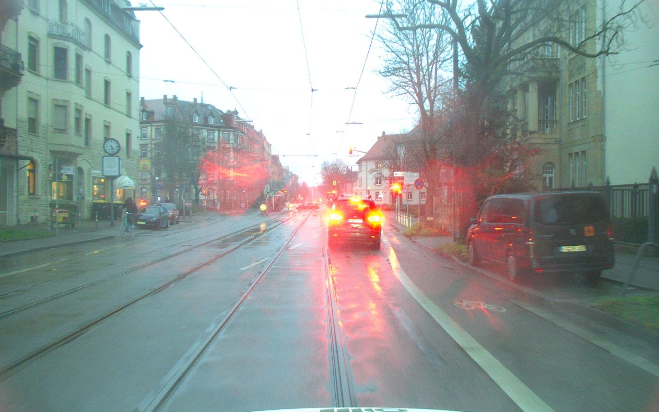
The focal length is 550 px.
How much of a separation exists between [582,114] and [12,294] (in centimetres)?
3065

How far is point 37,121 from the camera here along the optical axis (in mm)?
33358

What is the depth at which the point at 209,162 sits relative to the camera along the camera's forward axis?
7984 centimetres

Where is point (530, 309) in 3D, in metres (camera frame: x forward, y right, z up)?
(8.93, 3.15, -1.63)

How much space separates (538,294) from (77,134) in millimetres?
33063

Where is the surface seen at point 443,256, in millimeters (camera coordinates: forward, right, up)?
(18377, 3620, -1703)

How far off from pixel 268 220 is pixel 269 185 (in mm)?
8859

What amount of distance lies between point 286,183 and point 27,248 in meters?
42.9

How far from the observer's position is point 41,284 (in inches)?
413

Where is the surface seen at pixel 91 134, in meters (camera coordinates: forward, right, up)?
(41.06, -18.06, 4.83)

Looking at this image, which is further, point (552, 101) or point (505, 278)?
point (552, 101)

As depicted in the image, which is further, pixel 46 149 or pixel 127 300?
pixel 46 149

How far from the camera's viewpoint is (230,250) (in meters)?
18.2

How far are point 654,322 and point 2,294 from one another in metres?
10.0

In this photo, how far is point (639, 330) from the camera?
23.3ft

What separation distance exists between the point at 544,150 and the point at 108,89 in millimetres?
33480

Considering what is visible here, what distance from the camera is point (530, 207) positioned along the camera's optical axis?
11284mm

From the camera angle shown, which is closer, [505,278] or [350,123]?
[505,278]

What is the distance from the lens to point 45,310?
7.87 m

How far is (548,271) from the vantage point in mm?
10988

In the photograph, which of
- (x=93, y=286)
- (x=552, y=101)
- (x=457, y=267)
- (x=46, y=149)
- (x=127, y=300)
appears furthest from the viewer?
(x=552, y=101)

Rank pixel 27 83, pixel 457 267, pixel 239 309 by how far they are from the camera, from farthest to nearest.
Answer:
1. pixel 27 83
2. pixel 457 267
3. pixel 239 309

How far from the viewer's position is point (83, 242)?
22803 mm
